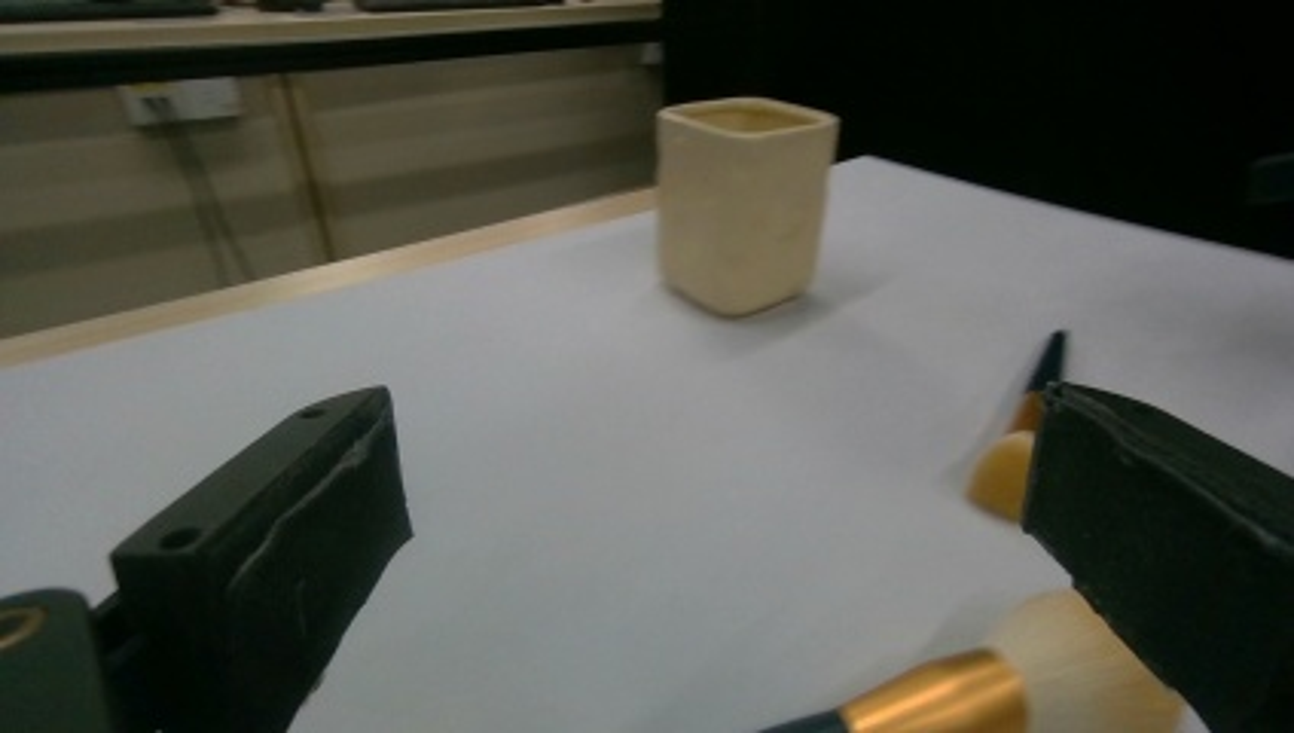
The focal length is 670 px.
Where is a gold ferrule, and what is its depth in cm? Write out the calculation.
Position in the image: (959, 694)
Endpoints: (871, 691), (1023, 691)
Apparent span = 1023 - 871 = 152 px
True span ≈ 3.8 cm
Distance = focal length * true span / apparent span = 670 * 3.8 / 152 = 16.8 cm
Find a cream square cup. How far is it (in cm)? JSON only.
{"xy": [743, 145], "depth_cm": 33.8}
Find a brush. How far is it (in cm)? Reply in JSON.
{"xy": [1054, 679], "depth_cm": 17.2}
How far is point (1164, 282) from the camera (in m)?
0.447
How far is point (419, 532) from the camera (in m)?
0.253
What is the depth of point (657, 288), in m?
0.429
